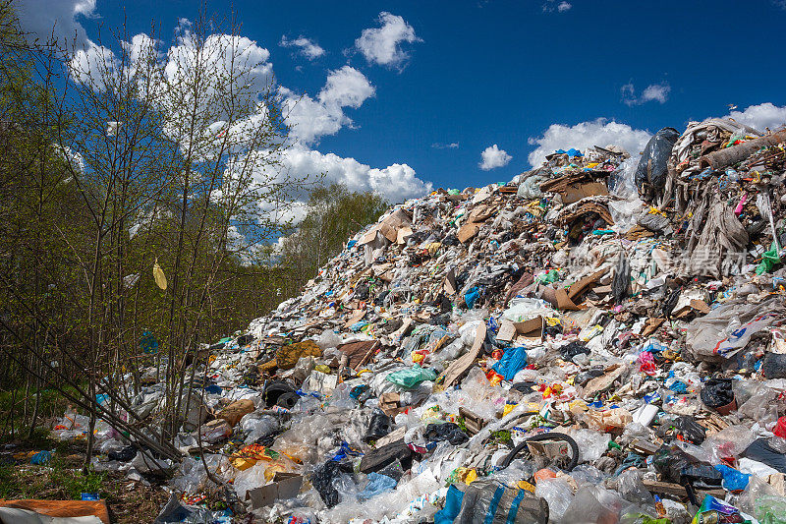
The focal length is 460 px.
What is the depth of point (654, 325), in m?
5.391
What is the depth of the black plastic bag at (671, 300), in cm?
548.8
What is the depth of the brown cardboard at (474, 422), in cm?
444.5
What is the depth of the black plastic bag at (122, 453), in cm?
464.1
